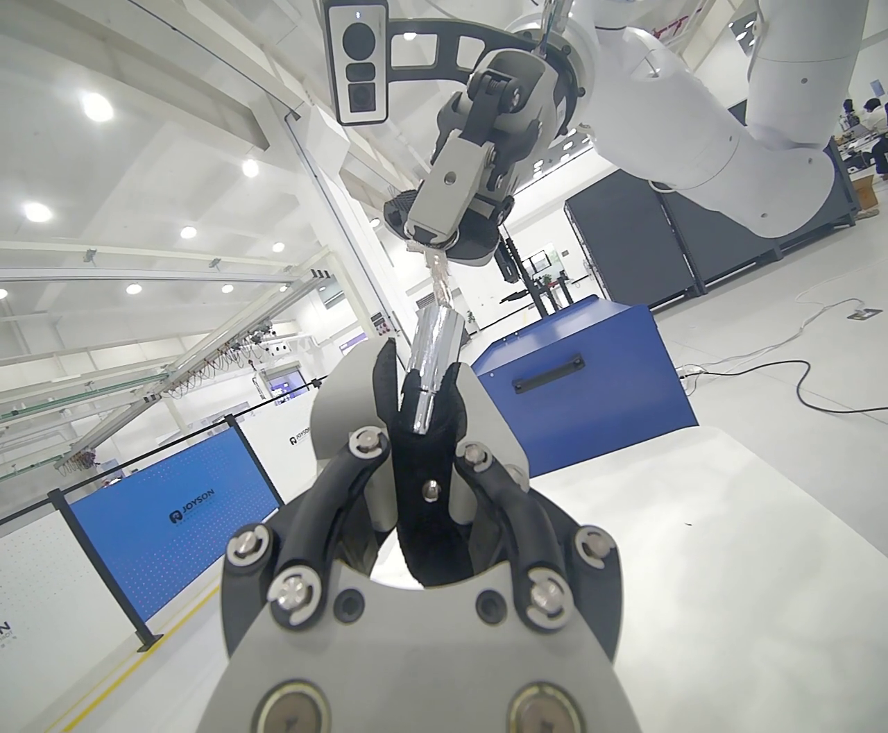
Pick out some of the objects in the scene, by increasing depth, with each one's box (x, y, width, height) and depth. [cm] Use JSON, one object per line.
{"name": "blue metal box", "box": [472, 296, 225, 180], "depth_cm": 61.3}
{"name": "blue partition panel", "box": [72, 429, 206, 192], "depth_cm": 237.5}
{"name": "dark gray cabinet", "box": [565, 142, 295, 165], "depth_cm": 352.6}
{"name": "white partition panel", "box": [241, 389, 76, 113], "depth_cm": 373.6}

